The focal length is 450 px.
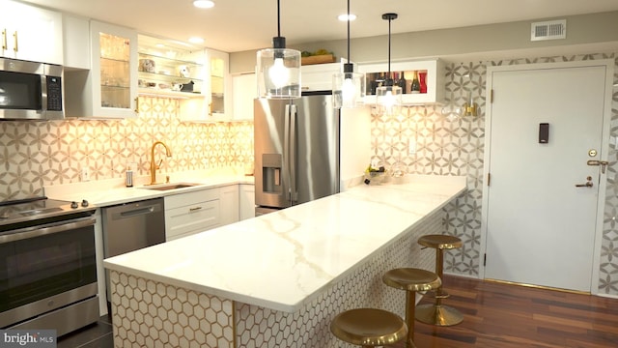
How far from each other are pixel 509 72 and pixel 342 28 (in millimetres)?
1647

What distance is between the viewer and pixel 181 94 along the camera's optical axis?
4469 mm

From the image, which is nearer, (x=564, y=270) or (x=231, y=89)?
(x=564, y=270)

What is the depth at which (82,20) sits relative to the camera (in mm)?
3479

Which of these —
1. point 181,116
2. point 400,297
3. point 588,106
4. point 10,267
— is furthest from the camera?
point 181,116

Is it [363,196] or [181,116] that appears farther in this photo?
[181,116]

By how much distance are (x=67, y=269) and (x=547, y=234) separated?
403 cm

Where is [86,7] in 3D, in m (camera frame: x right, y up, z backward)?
(-1.58, 1.18, -3.22)

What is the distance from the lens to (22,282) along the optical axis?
2.88 m

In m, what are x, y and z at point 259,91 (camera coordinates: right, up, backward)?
(-0.22, 0.37, -2.04)

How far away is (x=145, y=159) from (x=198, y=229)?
0.88 metres

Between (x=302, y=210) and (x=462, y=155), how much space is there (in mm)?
2142

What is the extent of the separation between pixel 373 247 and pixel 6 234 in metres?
2.24

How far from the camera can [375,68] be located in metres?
4.27

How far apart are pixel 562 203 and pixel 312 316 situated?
3.07 metres

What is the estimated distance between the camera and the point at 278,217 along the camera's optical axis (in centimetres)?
284

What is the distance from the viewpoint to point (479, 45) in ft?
12.5

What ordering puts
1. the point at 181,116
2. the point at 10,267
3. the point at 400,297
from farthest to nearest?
the point at 181,116 → the point at 400,297 → the point at 10,267

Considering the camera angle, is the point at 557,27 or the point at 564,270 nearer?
the point at 557,27

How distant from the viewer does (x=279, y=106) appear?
174 inches

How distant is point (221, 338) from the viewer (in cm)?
162

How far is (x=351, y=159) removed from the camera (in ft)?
14.4

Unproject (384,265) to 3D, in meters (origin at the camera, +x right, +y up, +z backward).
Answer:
(0.50, -0.60, -2.96)
